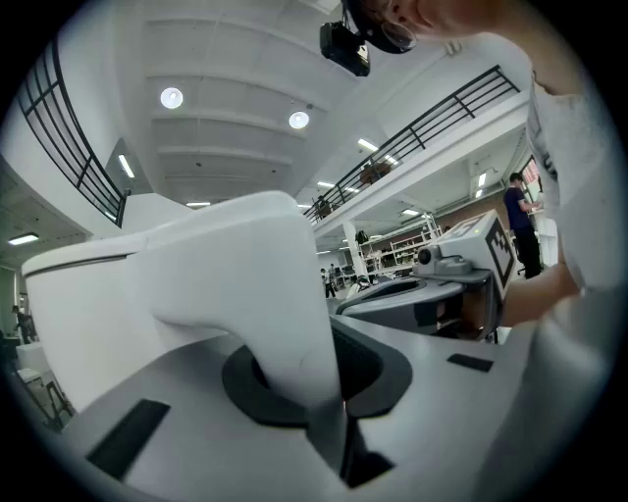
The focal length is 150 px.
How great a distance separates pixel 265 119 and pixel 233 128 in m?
0.969

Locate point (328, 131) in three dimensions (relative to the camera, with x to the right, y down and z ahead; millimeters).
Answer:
(461, -3582, 3819)

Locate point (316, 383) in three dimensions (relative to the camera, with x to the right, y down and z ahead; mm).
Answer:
(2, 70, 61)

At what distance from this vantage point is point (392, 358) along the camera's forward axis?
5.4cm

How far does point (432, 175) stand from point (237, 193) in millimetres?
6463

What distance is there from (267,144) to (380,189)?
3729mm

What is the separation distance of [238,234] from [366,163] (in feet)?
15.049

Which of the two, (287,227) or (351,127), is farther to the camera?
(351,127)

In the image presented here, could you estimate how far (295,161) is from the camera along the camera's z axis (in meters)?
4.980

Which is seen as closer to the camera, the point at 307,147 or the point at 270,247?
the point at 270,247

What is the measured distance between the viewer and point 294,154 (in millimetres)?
4646

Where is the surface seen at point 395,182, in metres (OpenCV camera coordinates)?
(1.825, -1.457, 2.858)

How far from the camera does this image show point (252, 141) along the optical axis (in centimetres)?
381.1

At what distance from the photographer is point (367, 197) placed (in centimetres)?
346.0

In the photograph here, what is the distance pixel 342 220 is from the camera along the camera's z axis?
4.125 m

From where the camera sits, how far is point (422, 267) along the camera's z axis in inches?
6.49

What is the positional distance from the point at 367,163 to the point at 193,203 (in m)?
6.723

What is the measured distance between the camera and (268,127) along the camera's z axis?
353.6 centimetres

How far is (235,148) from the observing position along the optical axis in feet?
12.568

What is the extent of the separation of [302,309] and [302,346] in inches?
0.71

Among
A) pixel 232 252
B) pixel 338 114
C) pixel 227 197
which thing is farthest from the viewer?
pixel 227 197

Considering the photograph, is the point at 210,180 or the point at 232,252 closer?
the point at 232,252

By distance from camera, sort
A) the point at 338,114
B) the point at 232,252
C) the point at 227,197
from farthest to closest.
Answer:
the point at 227,197, the point at 338,114, the point at 232,252
